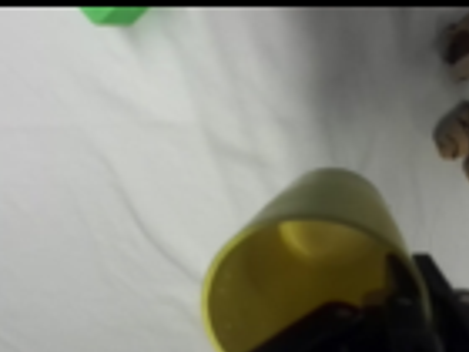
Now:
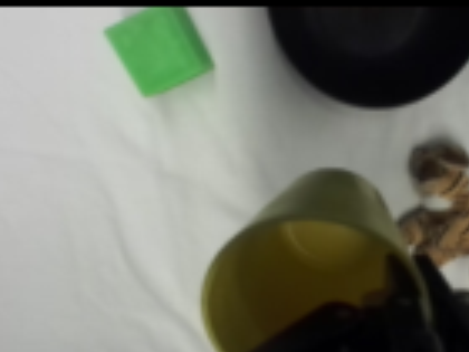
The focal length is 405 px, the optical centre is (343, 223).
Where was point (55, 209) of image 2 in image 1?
[61, 185]
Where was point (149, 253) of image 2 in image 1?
[163, 218]
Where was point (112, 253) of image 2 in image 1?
[127, 224]
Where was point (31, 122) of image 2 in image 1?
[12, 92]
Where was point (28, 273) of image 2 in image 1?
[55, 257]
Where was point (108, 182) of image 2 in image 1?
[103, 145]
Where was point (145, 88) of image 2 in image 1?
[95, 12]
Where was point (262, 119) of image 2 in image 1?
[247, 32]
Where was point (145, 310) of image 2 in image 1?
[176, 281]
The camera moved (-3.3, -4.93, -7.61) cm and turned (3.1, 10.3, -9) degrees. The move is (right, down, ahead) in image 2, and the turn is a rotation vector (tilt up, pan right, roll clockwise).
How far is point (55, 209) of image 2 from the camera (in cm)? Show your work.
Match in image 1: (61, 185)
Lens distortion: small
Without the rotation = (61, 185) rotated by (-3.1, -10.3, 9) degrees = (-51, 146)
Parallax in x = -51 - 55 = -106 px
Pixels from centre = -51 - 343 = -394 px
Depth = (focal length * move right - pixels from centre * move ahead) / parallax = (405 * (-3.3) - (-394) * (-7.61)) / (-106) = (-1336.5 - 2998.34) / (-106) = -4334.84 / (-106) = 40.9 cm
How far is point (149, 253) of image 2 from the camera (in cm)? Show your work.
Match in image 1: (163, 218)
Lens distortion: small
Without the rotation = (163, 218) rotated by (-3.1, -10.3, 9) degrees = (69, 203)
Parallax in x = 69 - 149 = -80 px
Pixels from centre = 69 - 343 = -274 px
Depth = (focal length * move right - pixels from centre * move ahead) / parallax = (405 * (-3.3) - (-274) * (-7.61)) / (-80) = (-1336.5 - 2085.14) / (-80) = -3421.64 / (-80) = 42.8 cm
